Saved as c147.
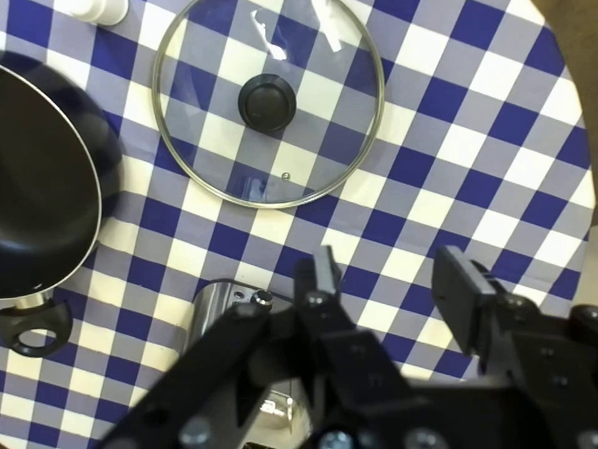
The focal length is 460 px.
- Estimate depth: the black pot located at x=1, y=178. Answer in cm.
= 53.0
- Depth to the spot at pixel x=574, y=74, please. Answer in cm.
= 118.6
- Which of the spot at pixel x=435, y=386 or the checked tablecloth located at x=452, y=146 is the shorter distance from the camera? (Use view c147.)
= spot at pixel x=435, y=386
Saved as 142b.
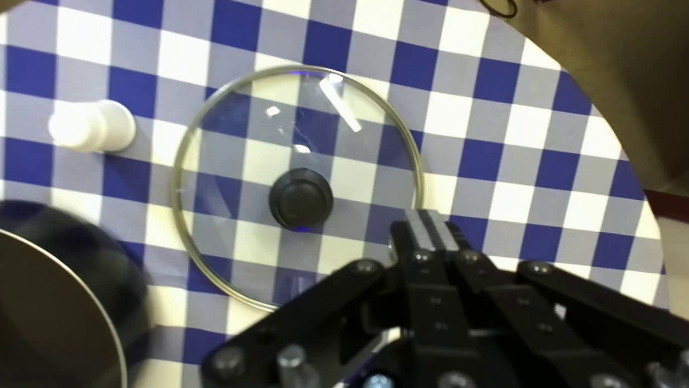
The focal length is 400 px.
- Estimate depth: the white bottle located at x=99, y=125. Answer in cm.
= 33.3
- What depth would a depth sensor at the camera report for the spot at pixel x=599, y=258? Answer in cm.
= 44.6
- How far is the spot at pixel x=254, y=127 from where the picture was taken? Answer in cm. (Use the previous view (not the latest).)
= 46.7
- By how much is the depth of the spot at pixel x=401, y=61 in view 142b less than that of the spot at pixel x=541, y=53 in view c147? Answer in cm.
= 8.4
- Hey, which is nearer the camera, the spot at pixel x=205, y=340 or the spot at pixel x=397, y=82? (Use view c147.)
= spot at pixel x=205, y=340
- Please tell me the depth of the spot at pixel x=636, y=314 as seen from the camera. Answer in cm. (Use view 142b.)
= 10.2
